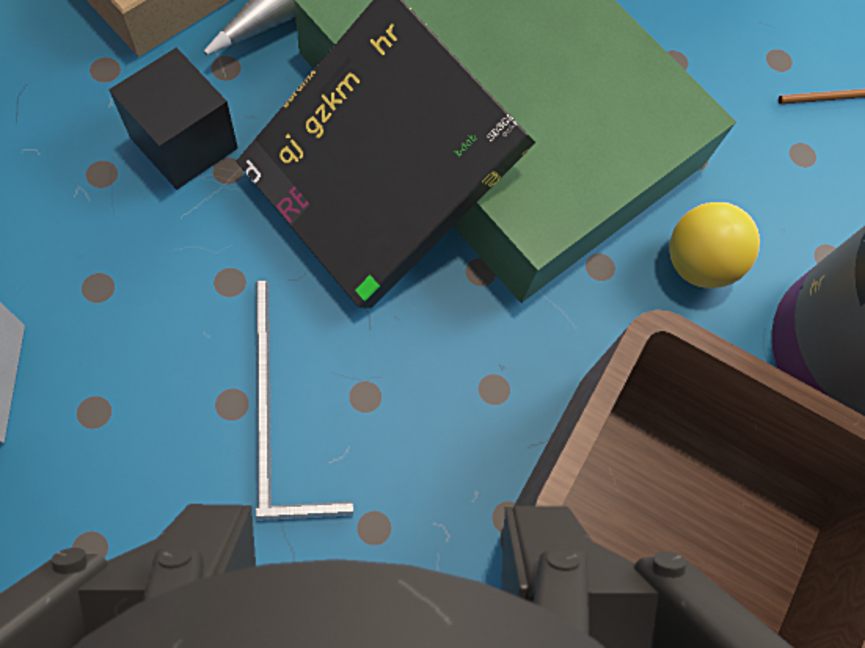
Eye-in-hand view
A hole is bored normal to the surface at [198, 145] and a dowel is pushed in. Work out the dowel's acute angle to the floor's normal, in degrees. 90°
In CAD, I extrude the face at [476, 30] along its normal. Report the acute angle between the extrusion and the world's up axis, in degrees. 0°
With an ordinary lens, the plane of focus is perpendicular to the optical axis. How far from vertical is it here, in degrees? 68°
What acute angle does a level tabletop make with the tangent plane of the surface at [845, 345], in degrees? 90°
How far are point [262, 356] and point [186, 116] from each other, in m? 0.076 m
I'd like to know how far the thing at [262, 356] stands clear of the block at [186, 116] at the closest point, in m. 0.043 m
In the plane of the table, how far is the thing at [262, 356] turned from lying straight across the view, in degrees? 86°
